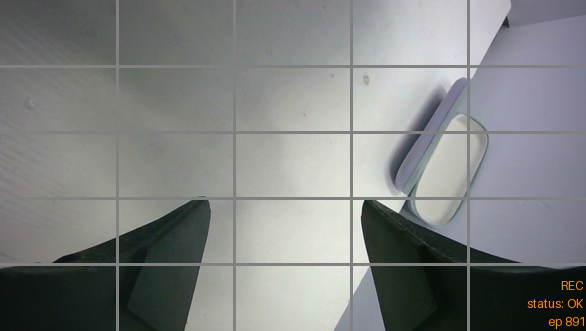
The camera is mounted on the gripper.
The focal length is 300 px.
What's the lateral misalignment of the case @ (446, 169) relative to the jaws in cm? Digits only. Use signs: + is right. +23.4
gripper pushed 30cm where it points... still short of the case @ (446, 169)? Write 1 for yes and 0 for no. 0
